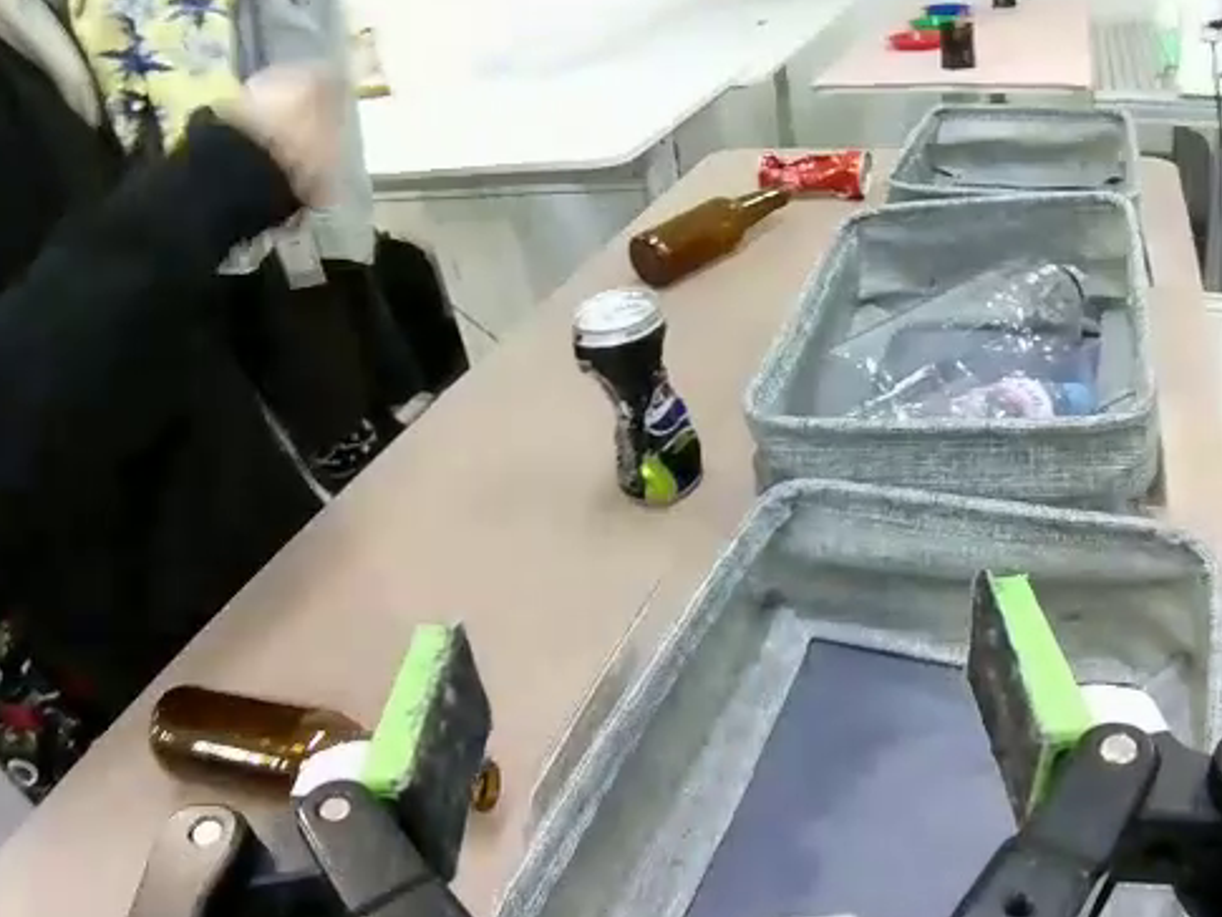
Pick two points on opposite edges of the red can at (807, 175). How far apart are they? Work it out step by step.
True size: about 11.7 cm
Endpoints: (759, 175), (865, 175)
Apparent size = 865 - 759 = 106 px
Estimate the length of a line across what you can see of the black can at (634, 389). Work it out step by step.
True size: about 13.6 cm
Endpoints: (606, 290), (666, 501)
Apparent size = sqrt((666 - 606)^2 + (501 - 290)^2) = 219 px
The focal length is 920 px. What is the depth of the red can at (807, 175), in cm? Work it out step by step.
Distance from the camera = focal length * true size / apparent size = 920 * 11.7 / 106 = 101.5 cm
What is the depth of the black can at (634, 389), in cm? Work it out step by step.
Distance from the camera = focal length * true size / apparent size = 920 * 13.6 / 219 = 57.1 cm
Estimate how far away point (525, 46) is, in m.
2.18
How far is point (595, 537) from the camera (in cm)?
55.7
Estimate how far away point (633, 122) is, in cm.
143.9
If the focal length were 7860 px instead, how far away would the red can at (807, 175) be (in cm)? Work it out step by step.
Distance from the camera = focal length * true size / apparent size = 7860 * 11.7 / 106 = 867.6 cm
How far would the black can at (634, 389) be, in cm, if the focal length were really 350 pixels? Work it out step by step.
Distance from the camera = focal length * true size / apparent size = 350 * 13.6 / 219 = 21.7 cm
